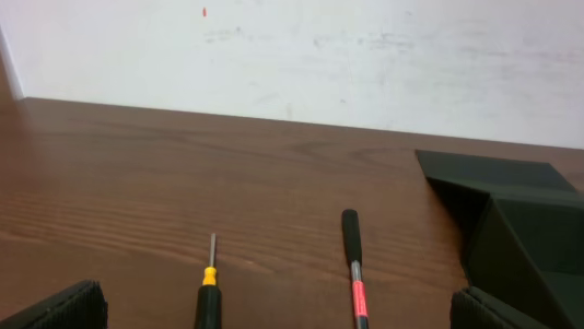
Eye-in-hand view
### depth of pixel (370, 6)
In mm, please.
Pixel (370, 6) sits about 523 mm away.

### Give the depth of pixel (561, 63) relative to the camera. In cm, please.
Close to 53.2 cm.

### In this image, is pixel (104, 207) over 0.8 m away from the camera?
No.

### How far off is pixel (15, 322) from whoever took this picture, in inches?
That's 2.6 in.

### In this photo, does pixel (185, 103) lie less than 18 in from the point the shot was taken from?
No.

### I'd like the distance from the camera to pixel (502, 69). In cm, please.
Roughly 54.5 cm.

